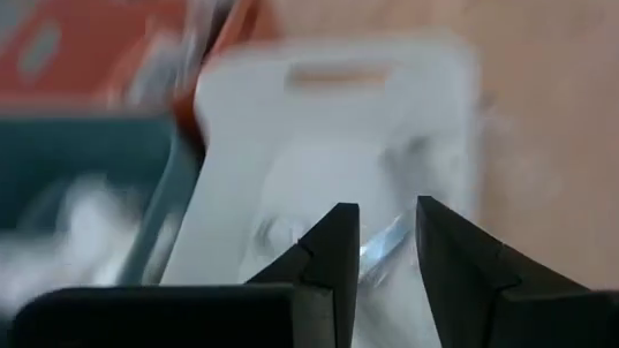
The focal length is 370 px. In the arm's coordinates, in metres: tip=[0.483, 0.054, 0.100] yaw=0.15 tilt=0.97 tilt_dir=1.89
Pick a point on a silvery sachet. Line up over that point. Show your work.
Silvery sachet: pixel (383, 244)
Going straight down, the gripper lands at: (420, 288)
Error right in the picture ≈ -0.018 m
Error up in the picture ≈ 0.024 m
Picture right, in the arm's axes = (cos(yaw), sin(yaw)) = (cos(0.15), sin(0.15)) = (0.989, 0.149)
Picture up, in the arm's axes = (-sin(yaw), cos(yaw)) = (-0.149, 0.989)
Move = error right · picture right + error up · picture up = -0.018 · (0.989, 0.149) + 0.024 · (-0.149, 0.989) = (-0.021, 0.021) m
Target = tip + move = (0.483, 0.054) + (-0.021, 0.021) = (0.462, 0.075) m
Distance to move = √((-0.021)² + 0.021²) = 0.030 m
Already lined up (within 0.02 m)? 0.030 ≥ 0.02, so no
